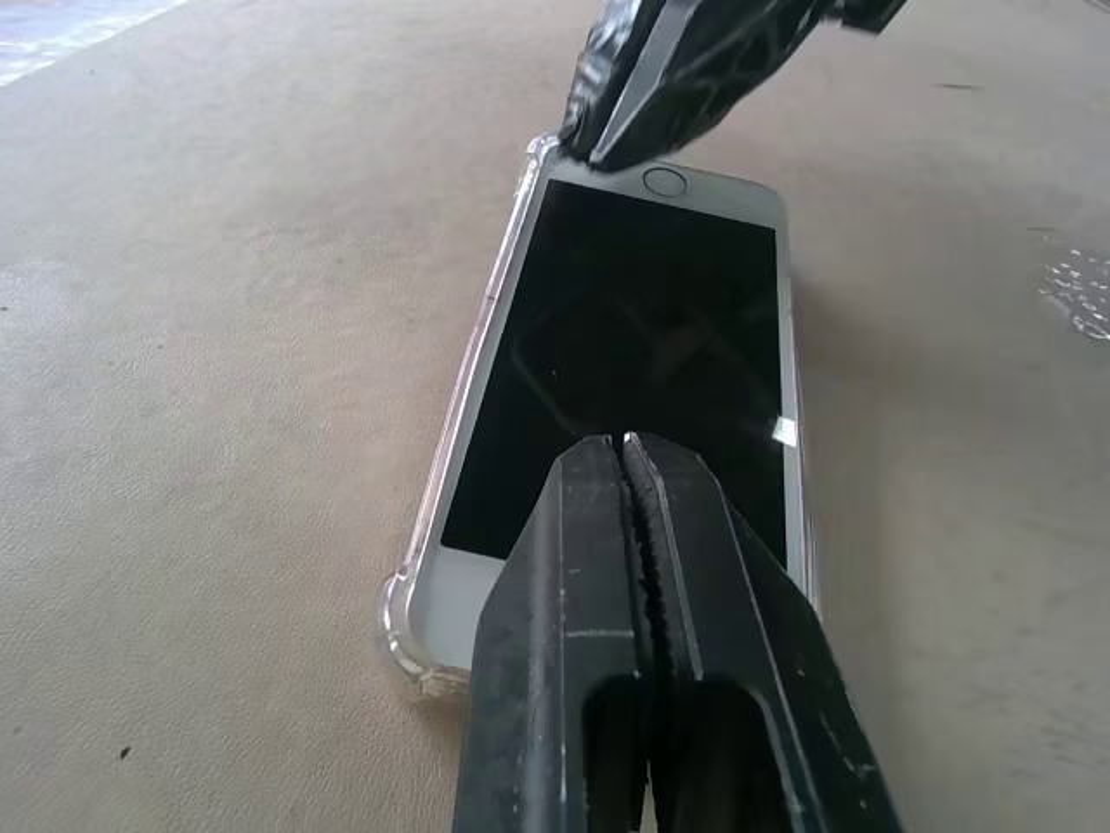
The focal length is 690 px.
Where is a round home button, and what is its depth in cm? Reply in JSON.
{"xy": [668, 183], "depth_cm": 16.5}
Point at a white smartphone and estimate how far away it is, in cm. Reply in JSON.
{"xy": [637, 304], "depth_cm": 14.0}
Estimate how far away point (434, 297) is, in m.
0.139
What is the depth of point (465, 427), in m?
0.115
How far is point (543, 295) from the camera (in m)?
0.136
